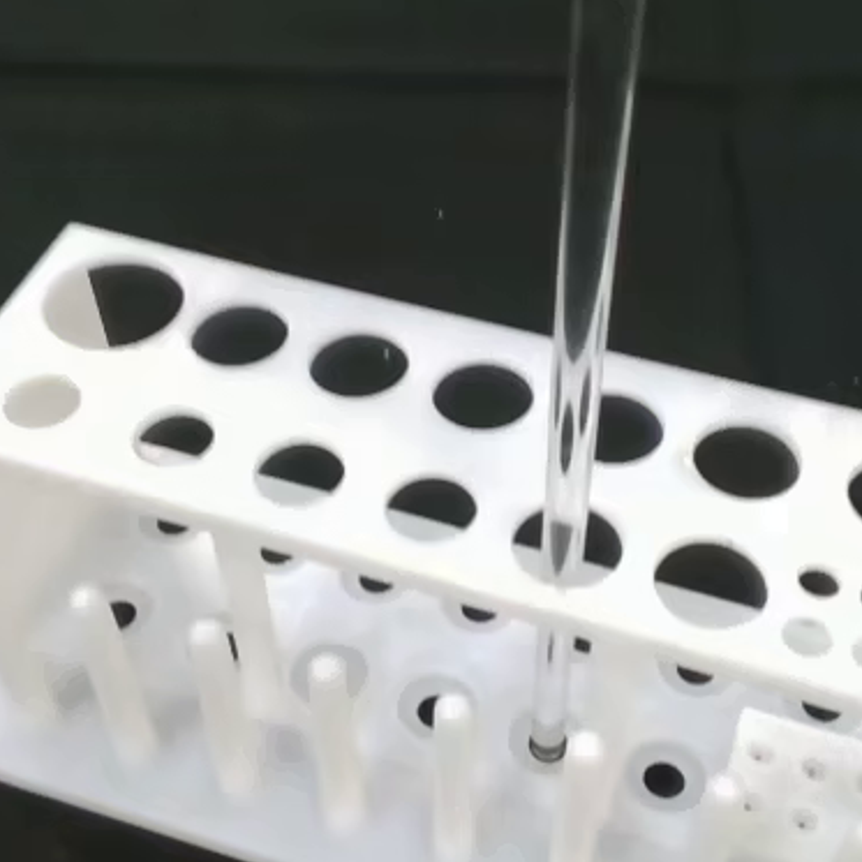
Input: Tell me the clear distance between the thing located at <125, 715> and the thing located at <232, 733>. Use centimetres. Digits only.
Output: 1.8
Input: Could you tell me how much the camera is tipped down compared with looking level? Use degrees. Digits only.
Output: 49
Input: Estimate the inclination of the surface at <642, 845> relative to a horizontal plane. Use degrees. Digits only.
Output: 2
